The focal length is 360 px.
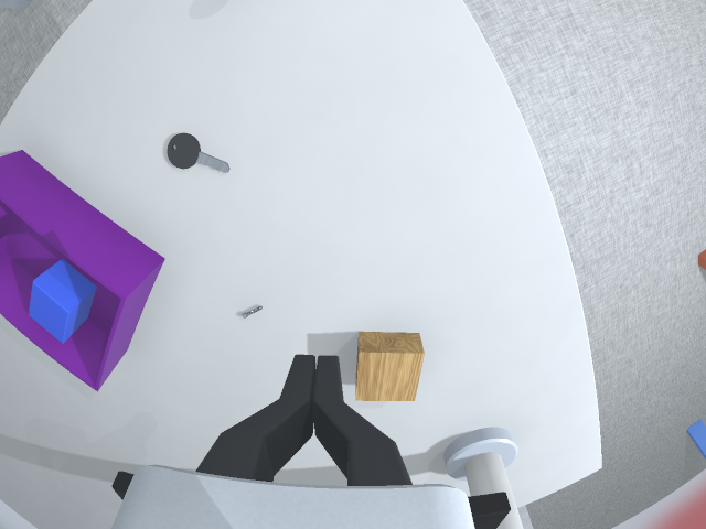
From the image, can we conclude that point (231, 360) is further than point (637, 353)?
No

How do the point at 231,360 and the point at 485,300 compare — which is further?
the point at 231,360

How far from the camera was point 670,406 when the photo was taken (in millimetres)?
1519

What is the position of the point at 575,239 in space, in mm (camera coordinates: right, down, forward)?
(746, -83, 1067)

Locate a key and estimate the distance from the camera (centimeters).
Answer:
(191, 153), 23.6 centimeters

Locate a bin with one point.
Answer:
(84,247)

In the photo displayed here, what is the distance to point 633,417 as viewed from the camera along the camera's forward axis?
1521mm

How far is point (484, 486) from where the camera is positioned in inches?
12.56

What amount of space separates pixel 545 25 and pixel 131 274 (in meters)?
1.130

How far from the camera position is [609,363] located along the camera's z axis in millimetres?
1318

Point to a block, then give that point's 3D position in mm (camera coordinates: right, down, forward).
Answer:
[388, 366], at (29, 82, 286)

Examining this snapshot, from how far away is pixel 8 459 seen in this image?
20.08 inches

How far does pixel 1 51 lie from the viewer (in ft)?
2.407

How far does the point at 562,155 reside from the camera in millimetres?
949

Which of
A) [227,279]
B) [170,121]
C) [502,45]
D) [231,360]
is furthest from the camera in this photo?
[502,45]

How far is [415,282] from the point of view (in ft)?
0.933

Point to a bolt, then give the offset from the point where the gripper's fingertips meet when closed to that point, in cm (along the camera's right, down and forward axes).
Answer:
(250, 312), offset (-7.3, 0.4, 17.8)

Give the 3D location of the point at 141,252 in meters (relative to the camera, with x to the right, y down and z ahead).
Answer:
(-0.170, -0.009, 0.261)

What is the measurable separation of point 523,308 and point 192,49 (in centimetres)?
33.4

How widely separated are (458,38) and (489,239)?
151 millimetres

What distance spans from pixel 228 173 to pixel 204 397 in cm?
23.8
